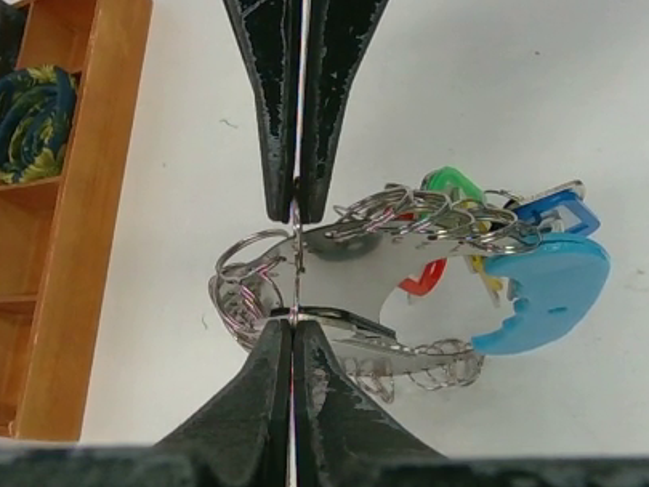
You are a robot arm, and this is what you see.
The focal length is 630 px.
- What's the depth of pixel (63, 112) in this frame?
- 42.1 cm
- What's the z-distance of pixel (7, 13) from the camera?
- 48.6 cm
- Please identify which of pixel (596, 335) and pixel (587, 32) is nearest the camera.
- pixel (596, 335)
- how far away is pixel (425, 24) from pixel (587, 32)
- 9.1 cm
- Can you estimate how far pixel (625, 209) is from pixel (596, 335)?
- 6.0 cm
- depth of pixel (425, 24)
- 37.0 cm
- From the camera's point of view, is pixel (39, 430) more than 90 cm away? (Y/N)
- N
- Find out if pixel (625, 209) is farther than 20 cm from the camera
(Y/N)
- Y
